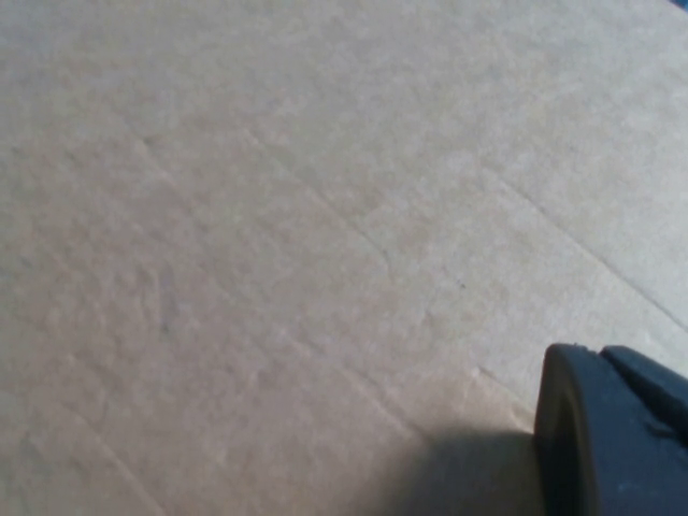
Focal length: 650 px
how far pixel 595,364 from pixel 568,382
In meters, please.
About 0.012 meters
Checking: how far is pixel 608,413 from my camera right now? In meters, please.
About 0.090 meters
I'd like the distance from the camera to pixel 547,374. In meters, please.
About 0.111 meters
